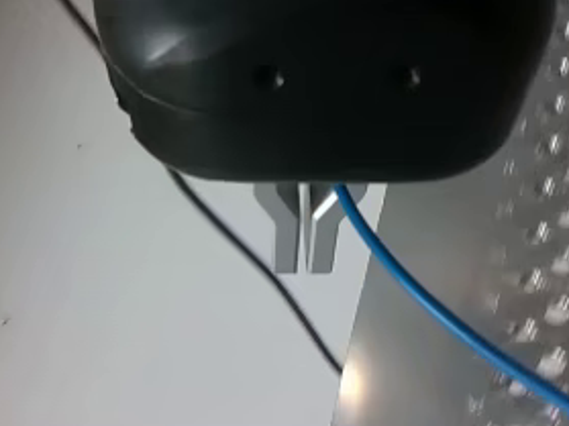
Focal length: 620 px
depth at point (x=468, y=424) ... 222 mm
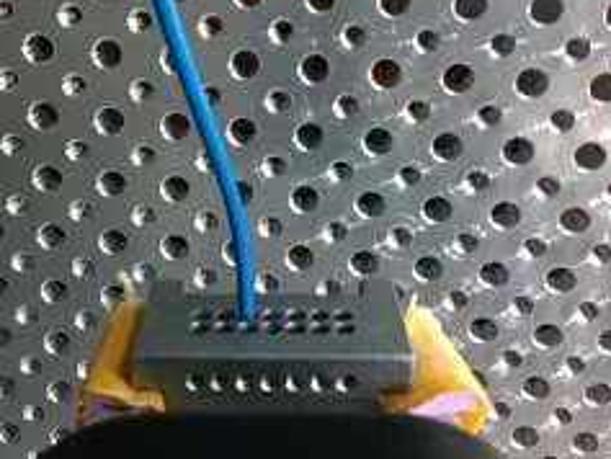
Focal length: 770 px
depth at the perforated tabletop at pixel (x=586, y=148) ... 231 mm
